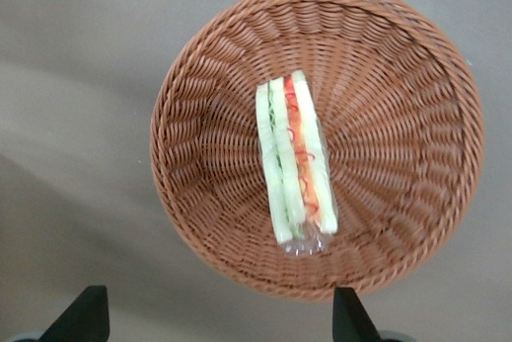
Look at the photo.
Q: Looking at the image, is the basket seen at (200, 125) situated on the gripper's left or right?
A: left
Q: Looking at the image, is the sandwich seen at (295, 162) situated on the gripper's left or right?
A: right
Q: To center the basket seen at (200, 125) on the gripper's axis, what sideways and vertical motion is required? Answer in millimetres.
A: left by 39mm, then up by 59mm
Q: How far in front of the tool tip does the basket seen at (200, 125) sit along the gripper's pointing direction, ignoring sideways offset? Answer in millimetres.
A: approximately 236mm
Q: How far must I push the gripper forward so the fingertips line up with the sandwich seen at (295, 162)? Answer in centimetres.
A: approximately 14.4cm
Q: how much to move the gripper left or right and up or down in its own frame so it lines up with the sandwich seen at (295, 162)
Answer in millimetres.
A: right by 47mm, then up by 34mm
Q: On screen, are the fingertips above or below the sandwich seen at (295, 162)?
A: below
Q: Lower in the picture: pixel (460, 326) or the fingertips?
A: pixel (460, 326)
